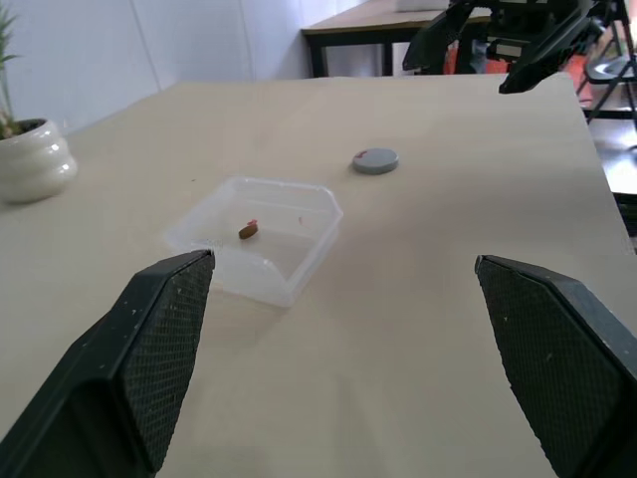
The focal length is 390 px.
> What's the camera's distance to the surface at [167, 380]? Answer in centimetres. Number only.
7.2
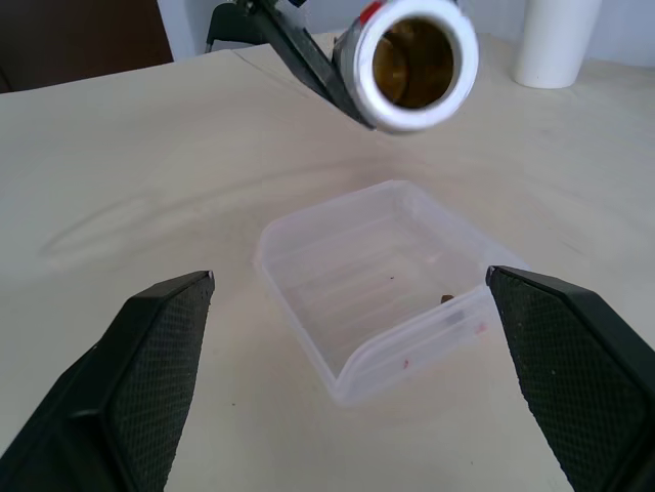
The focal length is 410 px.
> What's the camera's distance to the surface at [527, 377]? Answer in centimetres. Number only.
8.3
